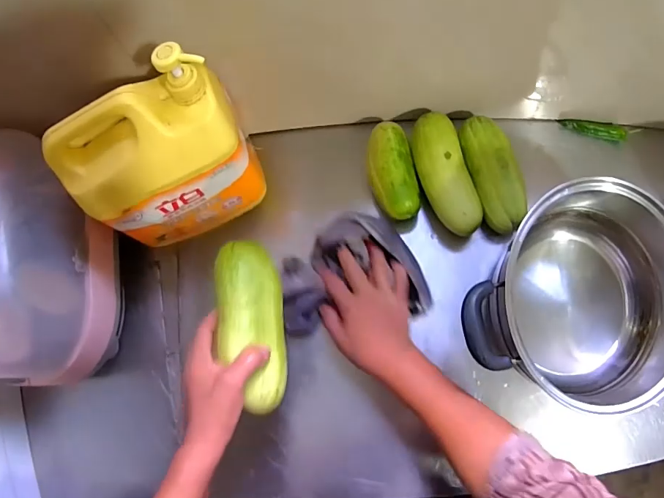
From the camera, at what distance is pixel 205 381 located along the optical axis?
0.404 m

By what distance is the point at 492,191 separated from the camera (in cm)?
55.3

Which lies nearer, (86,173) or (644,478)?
(86,173)

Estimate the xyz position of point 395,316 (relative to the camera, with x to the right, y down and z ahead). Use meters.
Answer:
(0.076, 0.080, 0.529)

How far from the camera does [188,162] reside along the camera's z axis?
0.451m

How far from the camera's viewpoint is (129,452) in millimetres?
597

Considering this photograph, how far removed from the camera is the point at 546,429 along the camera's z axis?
537 millimetres

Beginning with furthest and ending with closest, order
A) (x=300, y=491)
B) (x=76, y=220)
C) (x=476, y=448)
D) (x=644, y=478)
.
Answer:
1. (x=644, y=478)
2. (x=300, y=491)
3. (x=76, y=220)
4. (x=476, y=448)

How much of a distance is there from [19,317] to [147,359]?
0.203 metres

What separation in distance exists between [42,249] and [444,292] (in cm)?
54.2

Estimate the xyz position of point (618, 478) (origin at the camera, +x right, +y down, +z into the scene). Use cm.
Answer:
(102.9, 77.7, 120.0)

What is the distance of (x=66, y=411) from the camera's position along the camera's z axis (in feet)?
2.031

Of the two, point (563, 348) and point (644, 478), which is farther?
point (644, 478)

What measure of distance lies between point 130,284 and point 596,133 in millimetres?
761

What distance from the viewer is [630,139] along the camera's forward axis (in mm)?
601

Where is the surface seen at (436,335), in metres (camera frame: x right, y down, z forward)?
(0.138, 0.111, 0.572)

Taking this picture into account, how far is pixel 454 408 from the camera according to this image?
42.4 cm

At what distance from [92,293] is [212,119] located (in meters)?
0.281

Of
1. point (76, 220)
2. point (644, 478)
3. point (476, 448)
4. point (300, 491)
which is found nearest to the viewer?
point (476, 448)

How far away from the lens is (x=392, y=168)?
56.5cm

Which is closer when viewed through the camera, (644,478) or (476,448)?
(476,448)

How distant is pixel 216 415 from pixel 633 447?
1.939ft

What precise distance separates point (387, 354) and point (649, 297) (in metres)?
0.378
